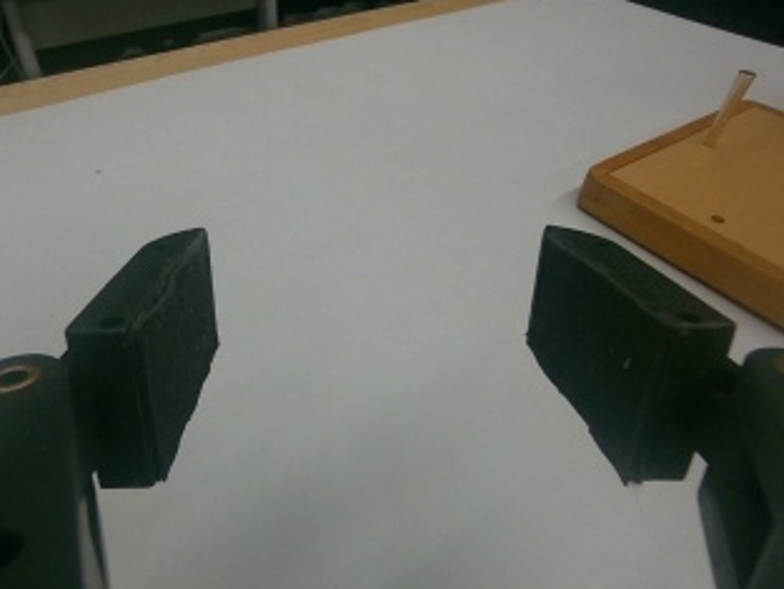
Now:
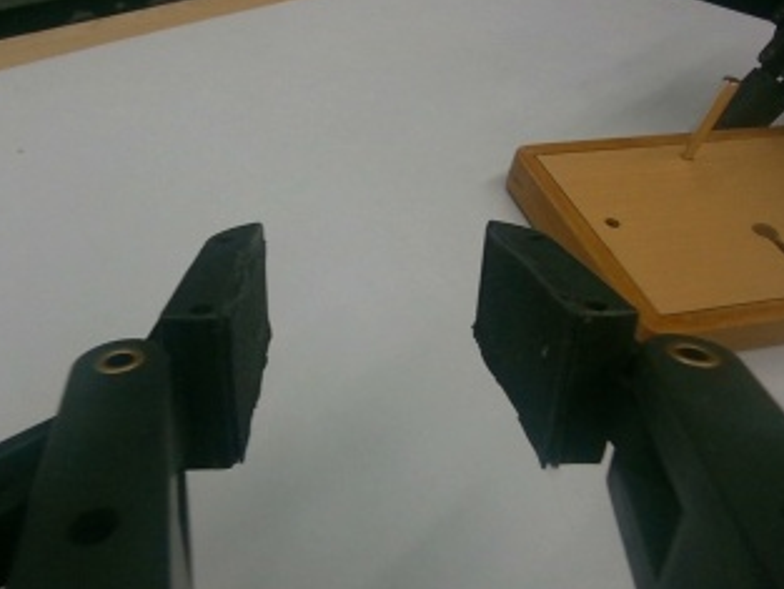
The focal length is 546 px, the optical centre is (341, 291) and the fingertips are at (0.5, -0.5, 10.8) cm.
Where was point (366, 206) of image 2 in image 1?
[430, 223]
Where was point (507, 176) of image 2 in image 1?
[579, 194]
